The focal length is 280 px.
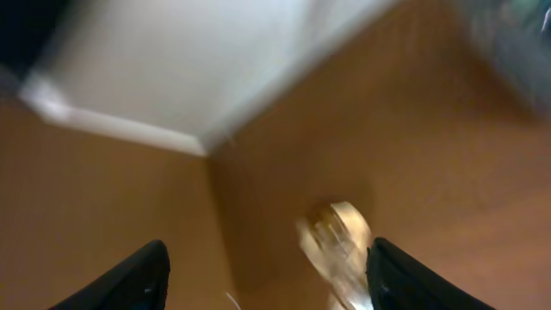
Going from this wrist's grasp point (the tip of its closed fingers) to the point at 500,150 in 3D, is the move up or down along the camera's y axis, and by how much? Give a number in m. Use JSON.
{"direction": "up", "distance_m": 0.042}

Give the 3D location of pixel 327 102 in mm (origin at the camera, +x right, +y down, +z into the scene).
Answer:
(106, -111, 579)

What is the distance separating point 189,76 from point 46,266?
16.83 inches

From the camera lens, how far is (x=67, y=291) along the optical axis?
46.3 cm

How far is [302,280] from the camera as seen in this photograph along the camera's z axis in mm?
545

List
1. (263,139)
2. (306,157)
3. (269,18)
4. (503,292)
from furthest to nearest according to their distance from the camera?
1. (263,139)
2. (306,157)
3. (269,18)
4. (503,292)

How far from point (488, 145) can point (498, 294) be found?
20.3 cm

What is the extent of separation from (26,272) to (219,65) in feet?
1.62

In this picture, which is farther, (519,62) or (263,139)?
(263,139)

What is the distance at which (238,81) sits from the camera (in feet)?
2.15

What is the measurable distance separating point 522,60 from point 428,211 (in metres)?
0.24

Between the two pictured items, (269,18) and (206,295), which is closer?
(269,18)

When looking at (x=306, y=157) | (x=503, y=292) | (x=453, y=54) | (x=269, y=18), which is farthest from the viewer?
(x=306, y=157)

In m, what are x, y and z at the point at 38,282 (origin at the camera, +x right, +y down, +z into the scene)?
(-0.381, 0.202, 0.444)

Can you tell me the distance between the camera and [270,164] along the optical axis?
2.106 feet

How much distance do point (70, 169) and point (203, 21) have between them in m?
0.39

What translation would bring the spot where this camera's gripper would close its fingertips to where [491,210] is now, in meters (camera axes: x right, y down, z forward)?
(0.304, 0.043, 0.294)

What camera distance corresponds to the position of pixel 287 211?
1.951 feet

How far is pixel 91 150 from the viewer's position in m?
0.59

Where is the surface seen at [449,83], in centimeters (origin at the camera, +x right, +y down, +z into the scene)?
(28.0, -11.8, 44.8)

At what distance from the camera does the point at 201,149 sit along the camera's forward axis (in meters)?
0.80

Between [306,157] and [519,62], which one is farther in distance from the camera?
[306,157]

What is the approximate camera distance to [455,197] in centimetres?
41.7

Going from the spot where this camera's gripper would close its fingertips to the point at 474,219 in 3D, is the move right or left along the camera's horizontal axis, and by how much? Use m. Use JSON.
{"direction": "right", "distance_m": 0.287}

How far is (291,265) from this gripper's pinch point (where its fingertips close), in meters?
0.51

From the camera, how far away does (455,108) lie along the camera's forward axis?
17.22 inches

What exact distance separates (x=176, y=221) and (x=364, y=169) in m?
0.44
